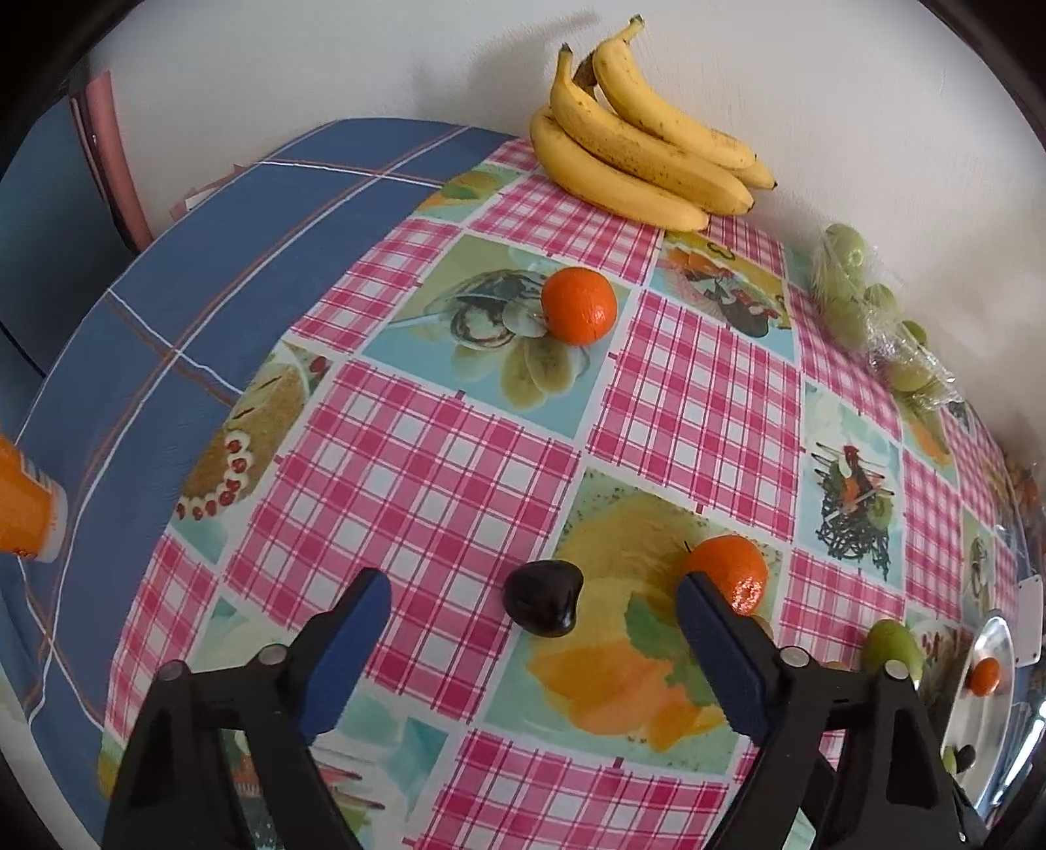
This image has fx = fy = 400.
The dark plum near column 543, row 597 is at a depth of 0.131 metres.
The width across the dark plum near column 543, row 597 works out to 0.027 metres.
